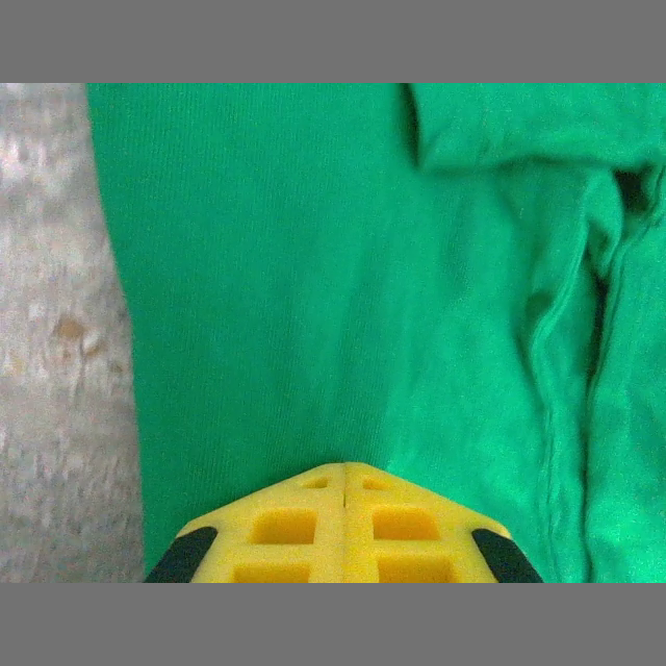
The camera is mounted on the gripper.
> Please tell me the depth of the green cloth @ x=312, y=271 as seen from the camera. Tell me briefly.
Depth: 9.6 cm.
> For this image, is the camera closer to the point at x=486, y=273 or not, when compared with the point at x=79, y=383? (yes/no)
No.
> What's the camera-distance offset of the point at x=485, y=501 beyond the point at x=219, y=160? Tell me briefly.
Roughly 3.1 cm farther from the camera.
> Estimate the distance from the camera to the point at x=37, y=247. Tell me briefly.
It's about 7.2 cm away.
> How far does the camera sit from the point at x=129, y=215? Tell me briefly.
Close to 7.8 cm.
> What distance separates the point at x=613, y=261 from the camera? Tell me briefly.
Its depth is about 13.5 cm.
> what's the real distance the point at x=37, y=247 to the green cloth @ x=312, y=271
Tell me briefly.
Looks like 5.3 cm.
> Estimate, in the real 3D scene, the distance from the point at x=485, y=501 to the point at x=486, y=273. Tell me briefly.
My estimate is 6.6 cm.
